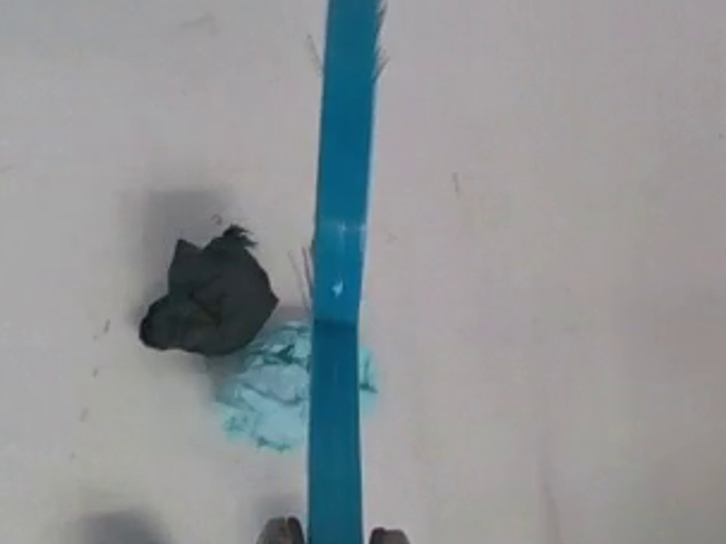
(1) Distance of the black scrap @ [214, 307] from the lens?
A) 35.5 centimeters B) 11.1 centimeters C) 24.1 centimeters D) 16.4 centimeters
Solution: A
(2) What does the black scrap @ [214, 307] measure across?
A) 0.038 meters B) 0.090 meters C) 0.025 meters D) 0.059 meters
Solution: A
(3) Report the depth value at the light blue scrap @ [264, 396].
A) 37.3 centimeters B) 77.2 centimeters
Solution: A
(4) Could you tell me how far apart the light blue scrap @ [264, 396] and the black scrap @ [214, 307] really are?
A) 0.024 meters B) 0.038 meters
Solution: B
